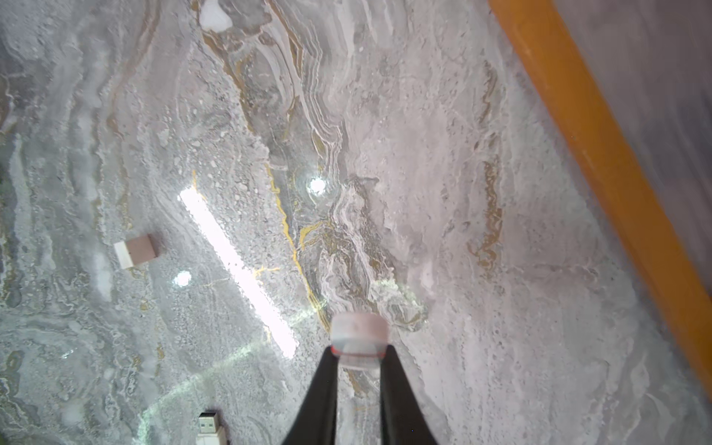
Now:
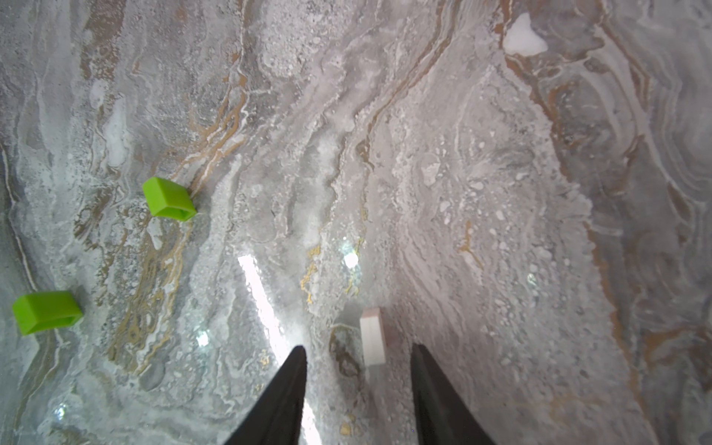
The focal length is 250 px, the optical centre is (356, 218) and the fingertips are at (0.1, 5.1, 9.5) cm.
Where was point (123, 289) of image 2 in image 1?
out of view
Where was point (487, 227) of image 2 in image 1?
[206, 173]
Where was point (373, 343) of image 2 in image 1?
[123, 256]
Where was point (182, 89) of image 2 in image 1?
out of view
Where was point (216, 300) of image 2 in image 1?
[39, 245]
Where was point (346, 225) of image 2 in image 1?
[114, 182]
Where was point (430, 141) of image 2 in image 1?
[159, 111]
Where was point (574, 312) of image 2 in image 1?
[262, 221]
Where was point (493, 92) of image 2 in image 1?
[197, 66]
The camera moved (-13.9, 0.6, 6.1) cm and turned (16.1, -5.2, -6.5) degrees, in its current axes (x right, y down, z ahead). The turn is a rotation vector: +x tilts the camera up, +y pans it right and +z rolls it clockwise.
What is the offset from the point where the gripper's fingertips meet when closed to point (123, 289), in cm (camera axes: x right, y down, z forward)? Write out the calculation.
In image 1: out of view, so can't triangulate
Depth ≈ 12.9 cm
Right of the camera ≈ -12.1 cm
Down from the camera ≈ 3.5 cm
Offset = (right, down, depth) - fingertips = (-12.1, 3.5, 12.9) - (0.1, 5.1, 9.5) = (-12.2, -1.6, 3.4) cm
Would closing now pinch that exact spot? no
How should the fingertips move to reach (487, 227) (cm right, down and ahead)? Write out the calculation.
In image 1: (206, 173)
Lens distortion: small
Without the rotation = (206, 173) rotated by (-16.1, 5.2, 6.5) degrees = (240, 230)
Disparity in x = 240 - 487 = -247 px
Pixels from centre = 240 - 356 = -116 px
Depth = (focal length * move right - pixels from centre * move ahead) / disparity = (250 * (-13.9) - (-116) * 6.1) / (-247) = (-3475 - (-707.6)) / (-247) = -2767.4 / (-247) = 11.2 cm
Right of the camera = (x - centre x) * depth / focal length = (487 - 356) * 11.2 / 250 = 5.9 cm
Down from the camera = (y - centre y) * depth / focal length = (227 - 218) * 11.2 / 250 = 0.4 cm
Offset = (right, down, depth) - fingertips = (5.9, 0.4, 11.2) - (0.1, 5.1, 9.5) = (5.8, -4.7, 1.7) cm
Would closing now pinch that exact spot? no
